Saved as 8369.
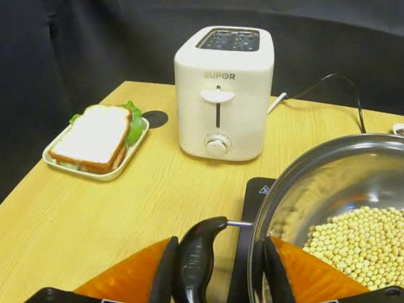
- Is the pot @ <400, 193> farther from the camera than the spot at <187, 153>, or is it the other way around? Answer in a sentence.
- Checking the pot @ <400, 193> against the spot at <187, 153>, the farther from the camera turns out to be the spot at <187, 153>.
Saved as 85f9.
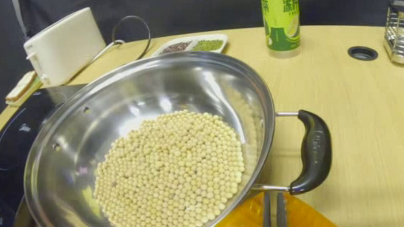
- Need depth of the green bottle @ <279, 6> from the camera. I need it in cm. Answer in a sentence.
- The depth at the green bottle @ <279, 6> is 32.2 centimeters.
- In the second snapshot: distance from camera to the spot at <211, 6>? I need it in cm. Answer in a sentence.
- The range from the camera to the spot at <211, 6> is 62.2 centimeters.
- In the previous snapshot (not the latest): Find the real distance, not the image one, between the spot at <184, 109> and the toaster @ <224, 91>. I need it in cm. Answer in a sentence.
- The 3D distance between the spot at <184, 109> and the toaster @ <224, 91> comes to 5.3 centimeters.
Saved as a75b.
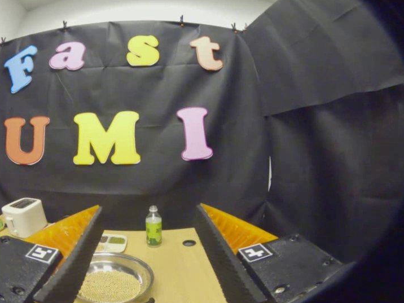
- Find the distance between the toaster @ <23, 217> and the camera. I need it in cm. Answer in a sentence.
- The toaster @ <23, 217> has a depth from the camera of 39.0 centimeters.
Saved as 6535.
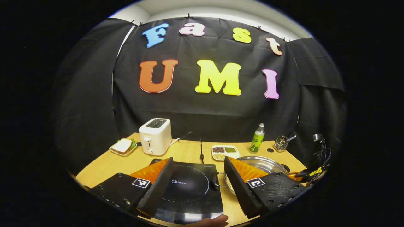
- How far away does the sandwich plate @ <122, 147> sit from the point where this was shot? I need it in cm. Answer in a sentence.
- Looking through the camera, the sandwich plate @ <122, 147> is about 37.0 centimeters away.
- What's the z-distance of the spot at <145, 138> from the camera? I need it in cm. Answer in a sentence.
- Along the camera's viewing axis, the spot at <145, 138> is 38.1 centimeters out.
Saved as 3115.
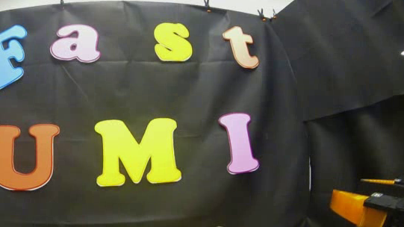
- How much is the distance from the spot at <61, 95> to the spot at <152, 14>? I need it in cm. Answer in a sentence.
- The distance separating the spot at <61, 95> and the spot at <152, 14> is roughly 70.2 centimeters.
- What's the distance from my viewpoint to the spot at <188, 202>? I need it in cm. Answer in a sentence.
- In camera coordinates, the spot at <188, 202> has a depth of 88.7 centimeters.
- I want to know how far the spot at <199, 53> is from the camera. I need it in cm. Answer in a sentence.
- The distance between the lens and the spot at <199, 53> is 118.9 centimeters.
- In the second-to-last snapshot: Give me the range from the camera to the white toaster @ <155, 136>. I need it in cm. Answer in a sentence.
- The range from the camera to the white toaster @ <155, 136> is 39.2 centimeters.
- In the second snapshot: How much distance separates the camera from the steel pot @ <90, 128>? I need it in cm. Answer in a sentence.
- The depth of the steel pot @ <90, 128> is 30.0 centimeters.
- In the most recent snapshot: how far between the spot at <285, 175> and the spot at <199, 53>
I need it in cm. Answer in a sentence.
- The actual distance between the spot at <285, 175> and the spot at <199, 53> is close to 77.9 centimeters.
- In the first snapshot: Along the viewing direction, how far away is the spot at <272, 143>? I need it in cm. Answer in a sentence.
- From the lens, the spot at <272, 143> is about 39.0 centimeters away.
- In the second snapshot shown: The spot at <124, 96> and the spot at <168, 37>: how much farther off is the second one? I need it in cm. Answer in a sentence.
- The difference in camera distance, the spot at <168, 37> minus the spot at <124, 96>, is 29.3 centimeters.
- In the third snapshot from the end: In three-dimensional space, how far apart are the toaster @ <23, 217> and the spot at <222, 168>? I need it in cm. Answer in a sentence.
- The toaster @ <23, 217> and the spot at <222, 168> sit about 99.2 centimeters from each other.
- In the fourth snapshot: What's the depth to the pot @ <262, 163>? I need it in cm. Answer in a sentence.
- The camera sees the pot @ <262, 163> at a depth of 32.5 centimeters.
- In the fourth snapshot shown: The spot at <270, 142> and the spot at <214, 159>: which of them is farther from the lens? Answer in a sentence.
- For the spot at <270, 142> versus the spot at <214, 159>, the deeper object is the spot at <270, 142>.
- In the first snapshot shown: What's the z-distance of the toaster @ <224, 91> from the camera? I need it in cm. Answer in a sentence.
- The estimated depth of the toaster @ <224, 91> from the camera is 26.6 centimeters.
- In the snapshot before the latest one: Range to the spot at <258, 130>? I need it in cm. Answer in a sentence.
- The distance from the camera to the spot at <258, 130> is 46.1 centimeters.
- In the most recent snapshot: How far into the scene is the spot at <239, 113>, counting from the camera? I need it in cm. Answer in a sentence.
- The depth of the spot at <239, 113> is 110.3 centimeters.
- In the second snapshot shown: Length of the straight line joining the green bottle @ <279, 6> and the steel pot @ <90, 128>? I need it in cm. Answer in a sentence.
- From the green bottle @ <279, 6> to the steel pot @ <90, 128> it is 34.3 centimeters.
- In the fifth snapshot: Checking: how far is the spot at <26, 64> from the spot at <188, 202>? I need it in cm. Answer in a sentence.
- The spot at <26, 64> and the spot at <188, 202> are 93.9 centimeters apart.
